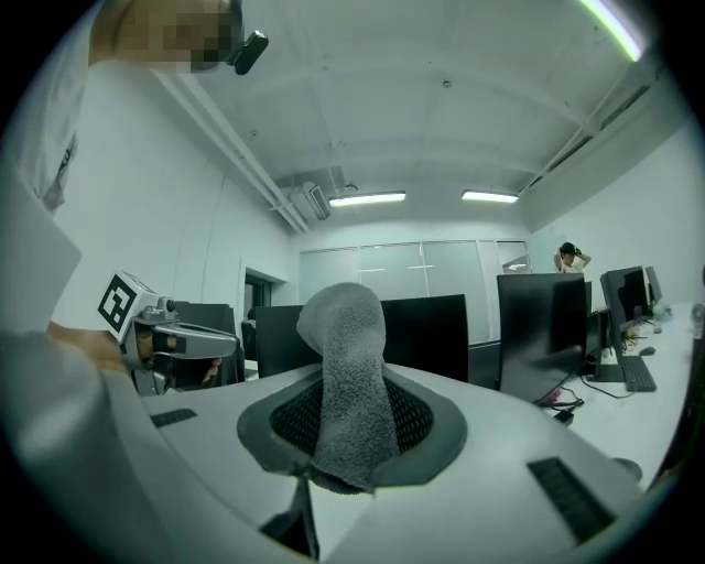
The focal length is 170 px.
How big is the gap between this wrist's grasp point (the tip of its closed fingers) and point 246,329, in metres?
2.193

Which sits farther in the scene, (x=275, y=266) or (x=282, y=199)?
(x=275, y=266)

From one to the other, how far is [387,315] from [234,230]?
2.305 meters

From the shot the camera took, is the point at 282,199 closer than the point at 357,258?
Yes

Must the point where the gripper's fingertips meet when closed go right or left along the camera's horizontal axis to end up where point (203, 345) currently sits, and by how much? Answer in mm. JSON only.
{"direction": "left", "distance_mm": 174}

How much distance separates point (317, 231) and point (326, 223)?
25.9 cm

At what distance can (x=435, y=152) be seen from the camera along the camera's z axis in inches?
85.55

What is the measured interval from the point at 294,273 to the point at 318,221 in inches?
46.93

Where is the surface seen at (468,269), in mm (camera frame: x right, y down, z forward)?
(2189, -204, 2789)

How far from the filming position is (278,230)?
2.959 m

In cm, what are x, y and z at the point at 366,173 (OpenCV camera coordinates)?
(24.8, -203.4, 285.5)

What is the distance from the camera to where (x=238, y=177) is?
6.004 ft

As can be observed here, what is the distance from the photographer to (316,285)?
3.134m

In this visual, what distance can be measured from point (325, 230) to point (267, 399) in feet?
11.319

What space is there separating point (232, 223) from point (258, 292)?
4.479 feet

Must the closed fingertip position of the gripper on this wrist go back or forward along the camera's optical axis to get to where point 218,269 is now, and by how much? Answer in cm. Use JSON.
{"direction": "forward", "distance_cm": 148.1}

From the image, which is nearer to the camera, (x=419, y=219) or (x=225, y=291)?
(x=225, y=291)

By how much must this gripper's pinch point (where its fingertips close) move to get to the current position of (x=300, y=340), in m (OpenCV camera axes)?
(-0.127, 0.101, 0.291)

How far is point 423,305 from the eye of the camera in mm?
318

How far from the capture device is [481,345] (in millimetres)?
505

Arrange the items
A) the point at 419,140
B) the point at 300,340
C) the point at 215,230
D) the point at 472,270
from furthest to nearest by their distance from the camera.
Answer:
the point at 472,270, the point at 419,140, the point at 215,230, the point at 300,340

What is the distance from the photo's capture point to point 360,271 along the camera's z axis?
3054 mm

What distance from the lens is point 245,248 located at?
80.64 inches

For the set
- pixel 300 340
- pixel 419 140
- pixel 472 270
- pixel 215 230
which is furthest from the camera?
pixel 472 270

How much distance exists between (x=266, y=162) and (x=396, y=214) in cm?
256.4

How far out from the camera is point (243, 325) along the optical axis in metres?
1.803

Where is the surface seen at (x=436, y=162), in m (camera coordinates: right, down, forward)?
(1.532, -2.161, 2.495)
